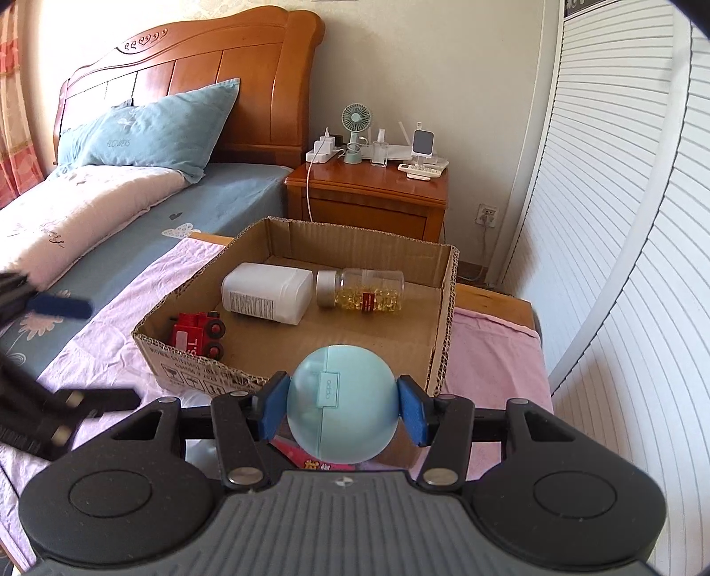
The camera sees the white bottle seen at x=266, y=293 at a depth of 12.7 inches.
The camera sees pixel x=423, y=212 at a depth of 35.0 inches.
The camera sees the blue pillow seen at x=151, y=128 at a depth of 34.8 inches.
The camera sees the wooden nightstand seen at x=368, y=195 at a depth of 35.2 inches.
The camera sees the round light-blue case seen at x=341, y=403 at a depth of 4.6 inches.
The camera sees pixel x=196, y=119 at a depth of 35.6 inches.
